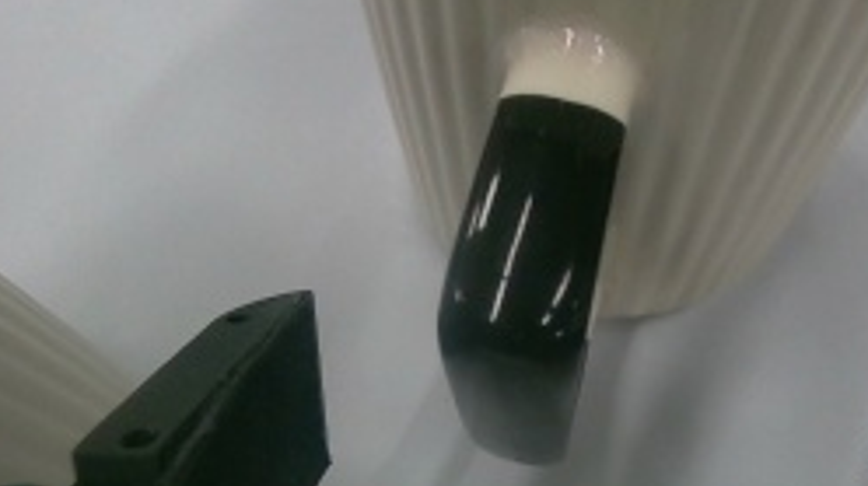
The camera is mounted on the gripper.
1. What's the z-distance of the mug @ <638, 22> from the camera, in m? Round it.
0.08m
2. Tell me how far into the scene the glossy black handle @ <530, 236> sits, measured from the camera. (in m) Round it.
0.07m
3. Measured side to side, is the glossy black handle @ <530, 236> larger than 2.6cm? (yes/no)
no
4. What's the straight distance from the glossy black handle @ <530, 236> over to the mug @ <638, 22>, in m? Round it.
0.03m
